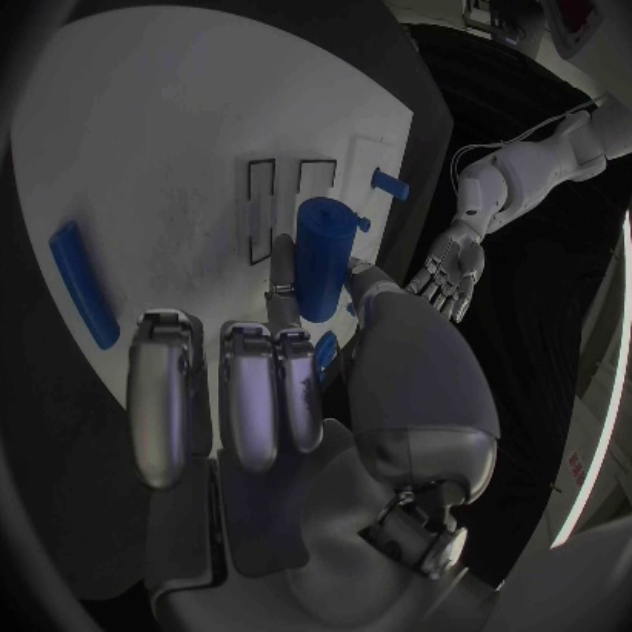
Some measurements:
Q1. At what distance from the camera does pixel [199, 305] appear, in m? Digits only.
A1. 0.126

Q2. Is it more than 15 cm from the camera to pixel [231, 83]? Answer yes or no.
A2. No.

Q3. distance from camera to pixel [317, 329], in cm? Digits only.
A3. 29.7

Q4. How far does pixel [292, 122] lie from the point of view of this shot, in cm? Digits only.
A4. 11.5

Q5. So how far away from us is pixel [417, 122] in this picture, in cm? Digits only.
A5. 25.7

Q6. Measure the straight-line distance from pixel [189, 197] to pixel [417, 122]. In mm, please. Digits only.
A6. 354

